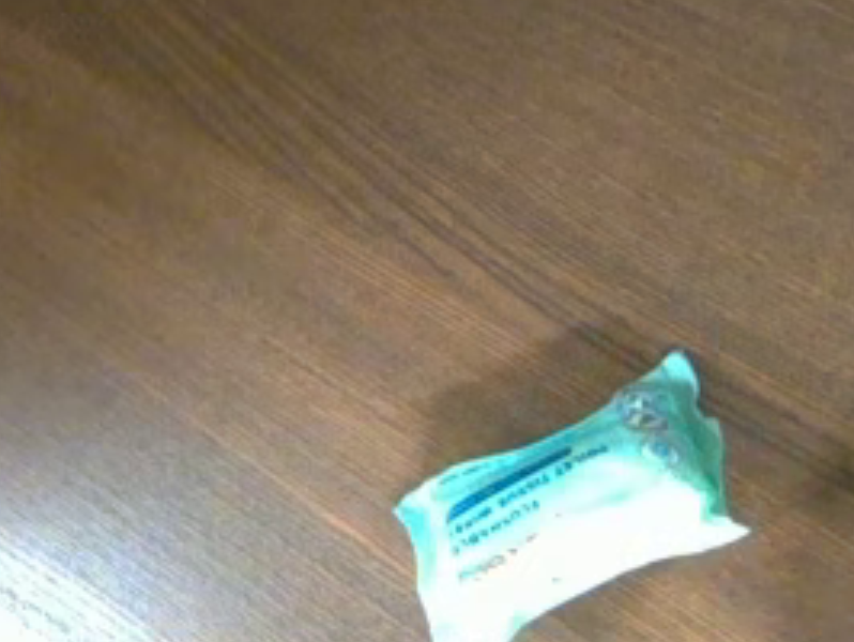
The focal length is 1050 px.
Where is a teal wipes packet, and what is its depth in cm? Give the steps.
Location: (563, 511)
Edge pixels: (422, 602), (720, 430)
Size in the image = sqrt((720 - 422)^2 + (602 - 430)^2) = 344 px
True size: about 11.5 cm
Distance from the camera = focal length * true size / size in the image = 1050 * 11.5 / 344 = 35.1 cm
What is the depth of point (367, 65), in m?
0.448
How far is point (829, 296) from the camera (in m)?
0.386
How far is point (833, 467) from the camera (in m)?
0.369
